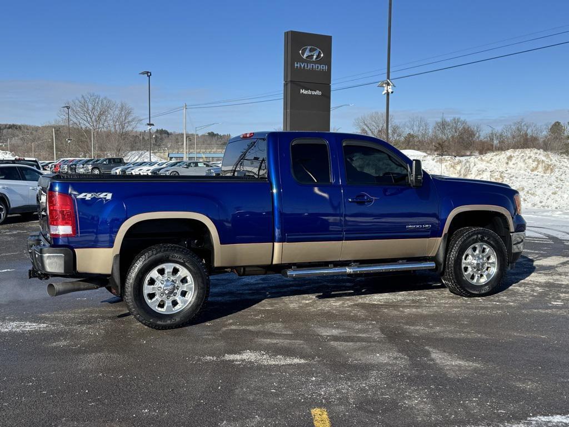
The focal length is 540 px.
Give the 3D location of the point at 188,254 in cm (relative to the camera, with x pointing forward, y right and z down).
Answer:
(573, -103, 44)

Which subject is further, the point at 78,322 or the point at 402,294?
the point at 402,294

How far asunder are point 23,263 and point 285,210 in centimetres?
588

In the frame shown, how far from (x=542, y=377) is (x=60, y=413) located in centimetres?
371

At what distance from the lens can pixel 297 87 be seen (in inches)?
840

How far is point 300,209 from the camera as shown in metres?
6.03

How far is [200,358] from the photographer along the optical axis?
4809mm

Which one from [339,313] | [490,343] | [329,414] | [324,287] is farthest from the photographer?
[324,287]

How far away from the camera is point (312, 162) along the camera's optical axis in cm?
628

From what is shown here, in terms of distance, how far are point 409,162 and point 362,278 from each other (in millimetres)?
2261

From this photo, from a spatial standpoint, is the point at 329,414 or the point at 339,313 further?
the point at 339,313

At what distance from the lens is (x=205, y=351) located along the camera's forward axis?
4996mm

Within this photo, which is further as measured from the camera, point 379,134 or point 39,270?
point 379,134

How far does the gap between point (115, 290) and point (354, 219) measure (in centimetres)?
276

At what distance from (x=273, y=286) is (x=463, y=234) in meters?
2.72

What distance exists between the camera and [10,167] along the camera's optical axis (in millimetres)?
15859

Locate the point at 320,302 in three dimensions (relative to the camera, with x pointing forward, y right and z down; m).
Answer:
(6.81, 0.46, 1.13)

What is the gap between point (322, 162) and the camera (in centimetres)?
633

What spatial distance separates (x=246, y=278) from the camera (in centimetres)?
826

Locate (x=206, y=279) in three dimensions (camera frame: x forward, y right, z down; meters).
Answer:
(5.76, -0.84, 0.71)

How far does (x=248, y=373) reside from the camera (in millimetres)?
4449

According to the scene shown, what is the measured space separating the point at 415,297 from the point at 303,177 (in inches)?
90.7

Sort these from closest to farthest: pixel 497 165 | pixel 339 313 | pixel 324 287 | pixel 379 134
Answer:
pixel 339 313 < pixel 324 287 < pixel 497 165 < pixel 379 134
